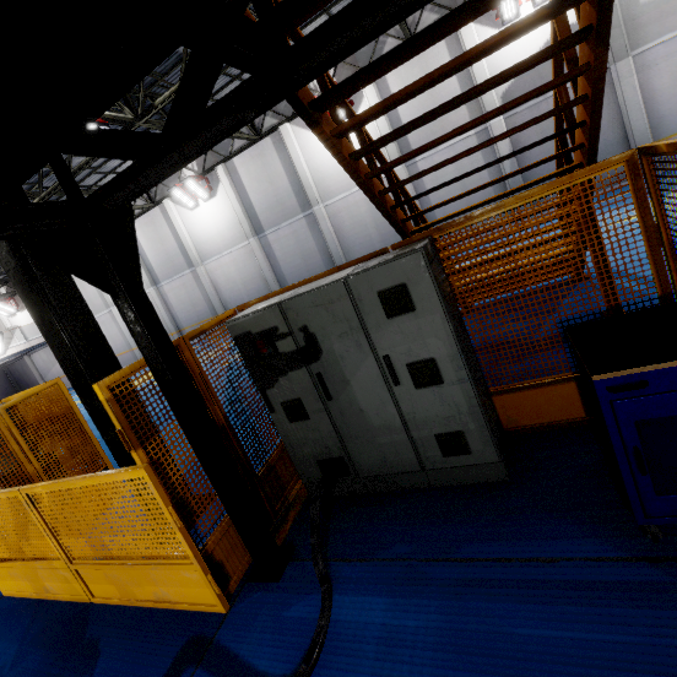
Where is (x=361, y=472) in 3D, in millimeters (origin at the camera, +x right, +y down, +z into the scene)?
(219, 1356, 4075)

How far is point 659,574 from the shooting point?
248 cm

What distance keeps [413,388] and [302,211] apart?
1680cm

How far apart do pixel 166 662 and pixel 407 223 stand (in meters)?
5.20

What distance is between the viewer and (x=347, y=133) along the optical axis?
3.52m

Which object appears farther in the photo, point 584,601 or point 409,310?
point 409,310

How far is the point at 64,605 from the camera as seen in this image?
4413 mm

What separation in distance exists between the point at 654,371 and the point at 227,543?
360 cm

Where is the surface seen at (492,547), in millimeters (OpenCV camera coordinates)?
(1133, 1545, 3055)

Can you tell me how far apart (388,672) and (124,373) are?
2.80 m

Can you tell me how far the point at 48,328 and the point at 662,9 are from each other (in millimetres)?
19032

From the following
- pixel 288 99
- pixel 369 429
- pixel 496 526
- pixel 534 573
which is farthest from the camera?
pixel 369 429

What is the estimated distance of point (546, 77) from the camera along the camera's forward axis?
14130 mm

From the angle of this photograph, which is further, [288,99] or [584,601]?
[288,99]

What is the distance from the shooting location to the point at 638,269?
6.89 metres

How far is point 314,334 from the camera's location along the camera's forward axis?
11.9 ft

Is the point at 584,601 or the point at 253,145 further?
the point at 253,145

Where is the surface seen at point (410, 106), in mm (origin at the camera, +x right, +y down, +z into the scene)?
(2877, -9462, 15714)

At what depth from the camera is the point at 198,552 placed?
3326 mm

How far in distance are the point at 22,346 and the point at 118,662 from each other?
86.9ft

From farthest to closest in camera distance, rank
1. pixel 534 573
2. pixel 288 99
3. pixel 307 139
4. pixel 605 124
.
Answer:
pixel 307 139 → pixel 605 124 → pixel 288 99 → pixel 534 573

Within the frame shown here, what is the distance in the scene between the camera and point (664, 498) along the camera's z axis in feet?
8.26

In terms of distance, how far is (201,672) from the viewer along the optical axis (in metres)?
3.00
